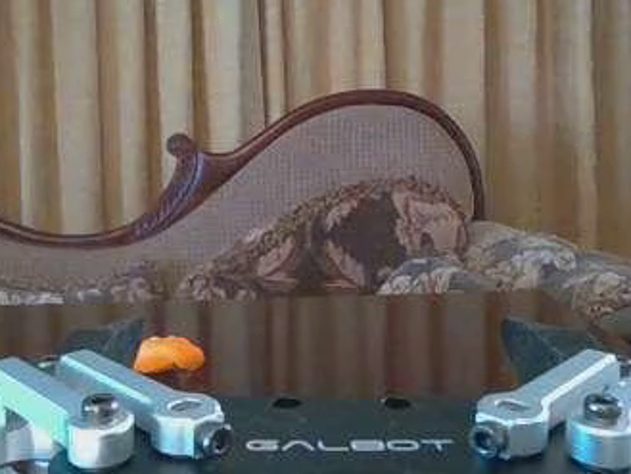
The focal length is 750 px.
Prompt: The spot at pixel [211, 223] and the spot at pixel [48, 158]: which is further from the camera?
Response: The spot at pixel [48, 158]

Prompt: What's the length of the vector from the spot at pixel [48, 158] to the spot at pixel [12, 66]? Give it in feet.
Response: 1.1 feet

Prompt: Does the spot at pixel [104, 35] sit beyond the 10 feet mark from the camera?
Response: No

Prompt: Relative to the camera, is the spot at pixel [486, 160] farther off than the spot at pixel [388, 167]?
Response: Yes

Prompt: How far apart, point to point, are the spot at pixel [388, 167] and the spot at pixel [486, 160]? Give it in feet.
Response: 2.5 feet

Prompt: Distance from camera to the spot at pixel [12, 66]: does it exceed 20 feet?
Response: No

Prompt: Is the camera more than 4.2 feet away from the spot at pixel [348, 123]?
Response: Yes

